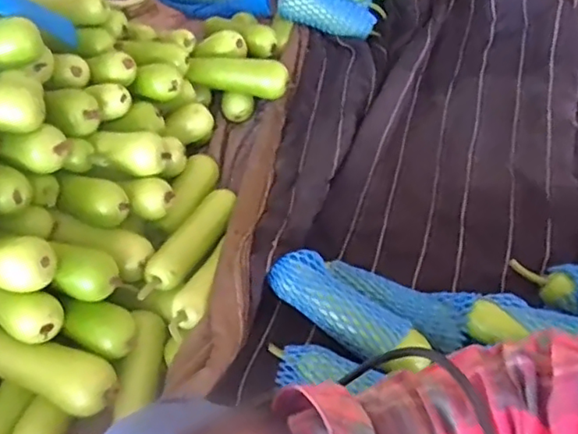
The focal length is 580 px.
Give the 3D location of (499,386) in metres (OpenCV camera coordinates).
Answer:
(0.100, 0.081, 0.284)

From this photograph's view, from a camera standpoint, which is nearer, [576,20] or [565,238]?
[565,238]

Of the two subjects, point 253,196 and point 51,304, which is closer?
point 51,304

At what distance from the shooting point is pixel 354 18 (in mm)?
1255

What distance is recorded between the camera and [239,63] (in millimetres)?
1113

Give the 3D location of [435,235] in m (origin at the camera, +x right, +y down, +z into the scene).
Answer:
(0.242, 0.030, 0.977)

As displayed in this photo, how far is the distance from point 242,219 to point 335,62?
18.47 inches

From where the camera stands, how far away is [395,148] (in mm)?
1079

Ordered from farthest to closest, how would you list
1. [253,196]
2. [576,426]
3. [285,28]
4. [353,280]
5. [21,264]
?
[285,28] → [253,196] → [353,280] → [21,264] → [576,426]

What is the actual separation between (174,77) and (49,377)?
0.545 meters

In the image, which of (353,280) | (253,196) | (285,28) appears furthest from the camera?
(285,28)

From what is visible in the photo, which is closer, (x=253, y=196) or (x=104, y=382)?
(x=104, y=382)

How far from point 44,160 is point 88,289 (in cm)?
21.8

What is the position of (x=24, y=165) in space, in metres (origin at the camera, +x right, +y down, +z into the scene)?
(-0.395, -0.076, 0.852)

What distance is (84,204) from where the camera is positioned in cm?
89.5

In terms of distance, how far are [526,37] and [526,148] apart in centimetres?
28.0

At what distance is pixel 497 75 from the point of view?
1156 millimetres

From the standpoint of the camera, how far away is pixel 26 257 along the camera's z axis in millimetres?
750

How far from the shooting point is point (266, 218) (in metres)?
0.936

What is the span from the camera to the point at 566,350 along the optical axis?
11.40 inches

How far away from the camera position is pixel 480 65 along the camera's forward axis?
1.184m

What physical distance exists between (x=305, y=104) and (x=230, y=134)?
0.530 ft

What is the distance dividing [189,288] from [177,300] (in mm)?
27
